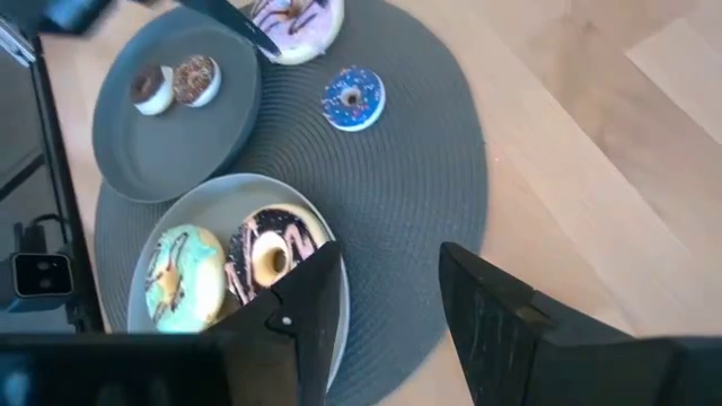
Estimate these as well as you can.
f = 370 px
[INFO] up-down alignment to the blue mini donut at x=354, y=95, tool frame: 3.5cm up
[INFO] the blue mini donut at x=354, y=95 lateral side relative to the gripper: left
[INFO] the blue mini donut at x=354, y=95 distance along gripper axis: 19.3cm
